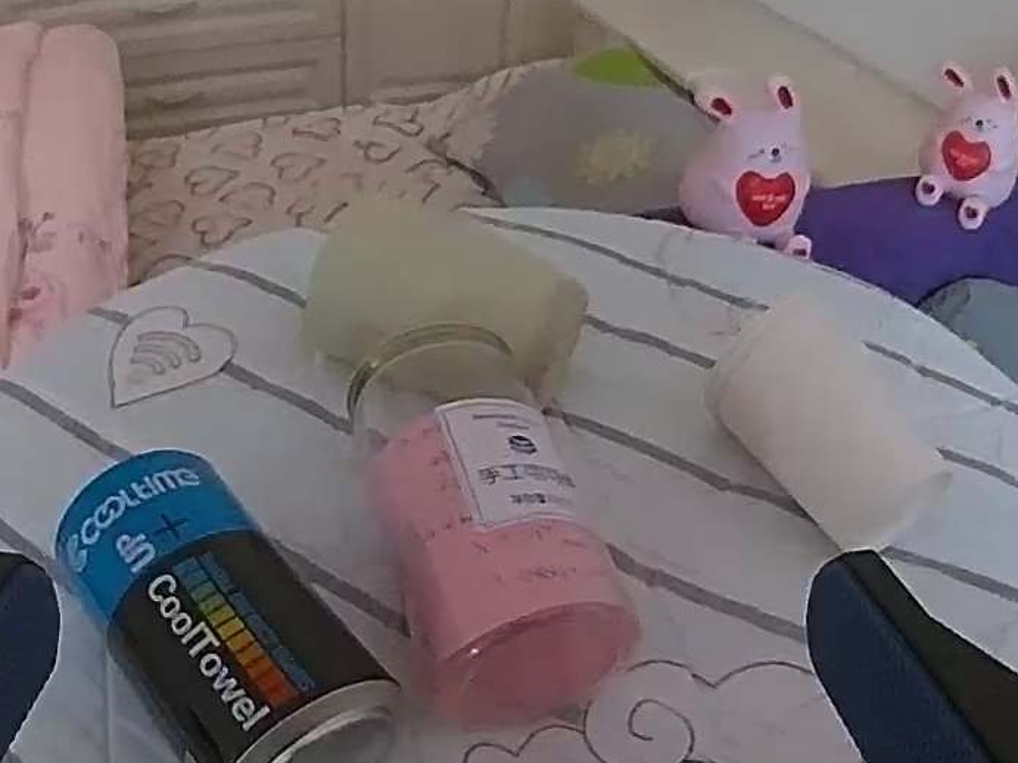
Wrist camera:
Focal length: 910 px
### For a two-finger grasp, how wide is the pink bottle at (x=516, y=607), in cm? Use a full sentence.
The width of the pink bottle at (x=516, y=607) is 5.8 cm.

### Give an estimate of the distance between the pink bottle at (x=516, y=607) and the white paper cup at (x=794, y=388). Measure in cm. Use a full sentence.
A string stretched from the pink bottle at (x=516, y=607) to the white paper cup at (x=794, y=388) would measure 15.3 cm.

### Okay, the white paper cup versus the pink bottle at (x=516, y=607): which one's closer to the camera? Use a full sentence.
Of the white paper cup and the pink bottle at (x=516, y=607), the one in front from the camera's view is the pink bottle.

